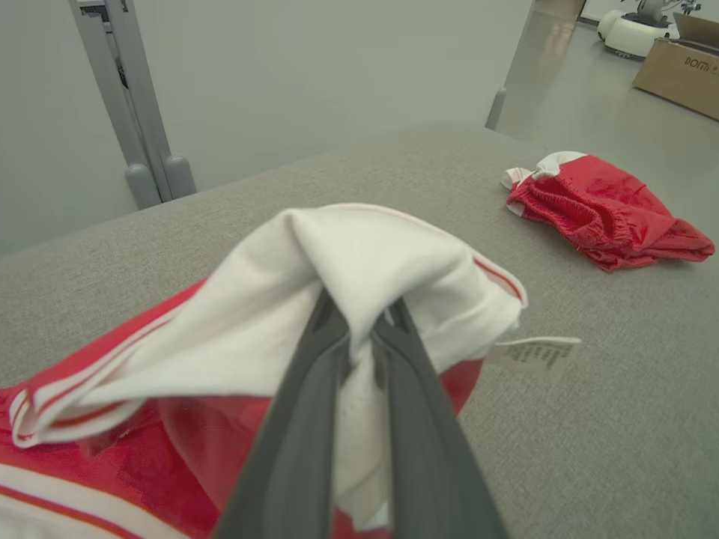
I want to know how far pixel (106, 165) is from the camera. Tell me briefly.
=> 22.9 inches from the camera.
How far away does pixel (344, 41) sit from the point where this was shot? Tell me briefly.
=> That's 27.9 inches.
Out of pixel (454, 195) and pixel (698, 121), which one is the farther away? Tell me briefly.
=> That's pixel (698, 121).
